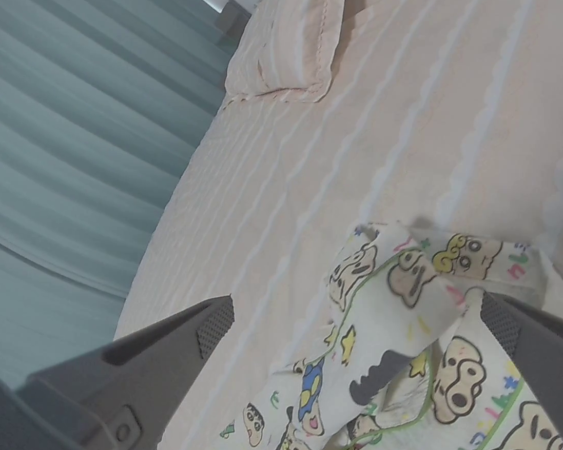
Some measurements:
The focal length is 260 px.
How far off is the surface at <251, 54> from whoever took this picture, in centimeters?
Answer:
It's 62.4 centimeters away.
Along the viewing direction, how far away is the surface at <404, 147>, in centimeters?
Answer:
22.9 centimeters from the camera.
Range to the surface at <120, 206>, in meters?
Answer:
I'd say 1.456 meters.
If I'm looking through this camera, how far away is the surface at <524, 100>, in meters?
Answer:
It's 0.134 meters away.
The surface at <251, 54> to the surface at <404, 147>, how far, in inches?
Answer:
~23.0 inches
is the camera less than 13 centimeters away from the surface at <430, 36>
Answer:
No
